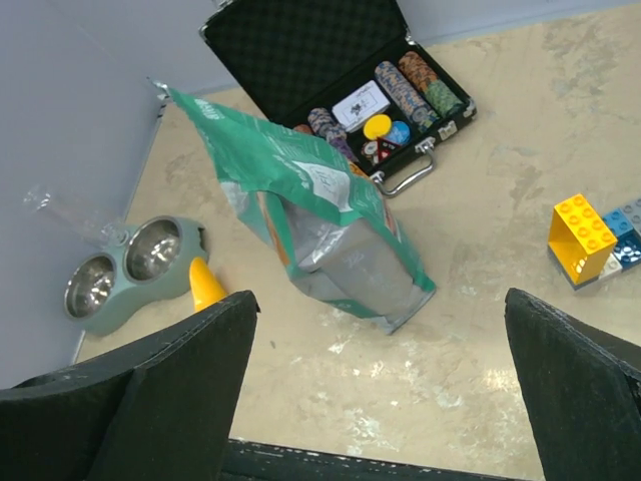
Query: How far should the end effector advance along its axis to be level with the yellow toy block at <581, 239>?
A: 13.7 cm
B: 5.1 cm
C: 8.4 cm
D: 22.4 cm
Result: D: 22.4 cm
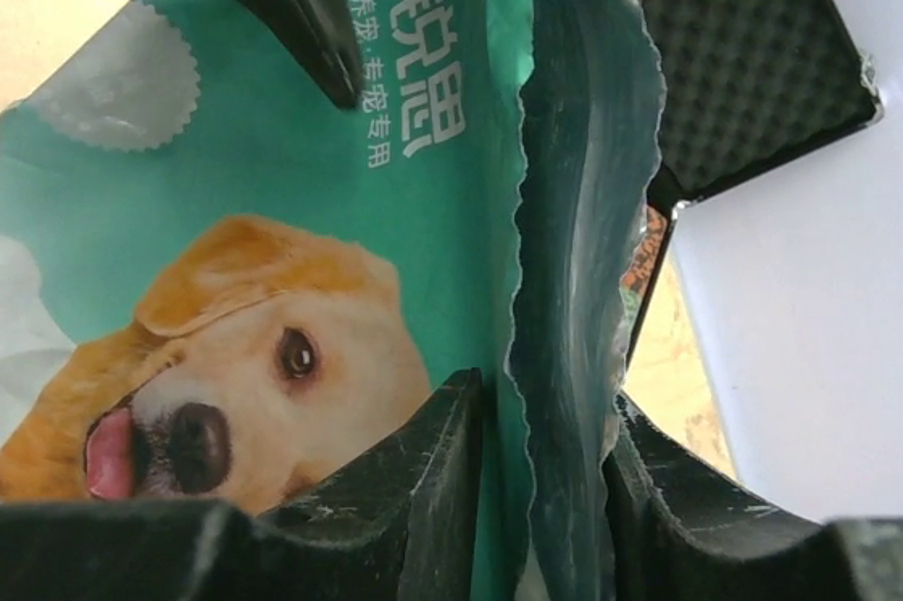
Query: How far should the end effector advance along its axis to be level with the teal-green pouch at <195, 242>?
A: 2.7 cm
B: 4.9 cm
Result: B: 4.9 cm
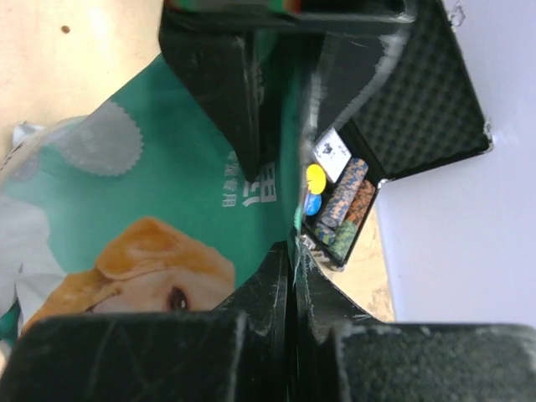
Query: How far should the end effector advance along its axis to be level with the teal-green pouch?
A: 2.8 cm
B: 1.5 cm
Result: A: 2.8 cm
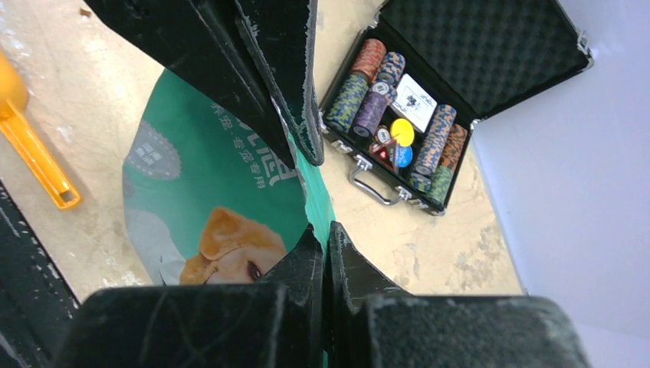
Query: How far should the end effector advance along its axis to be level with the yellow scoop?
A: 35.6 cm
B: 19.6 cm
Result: B: 19.6 cm
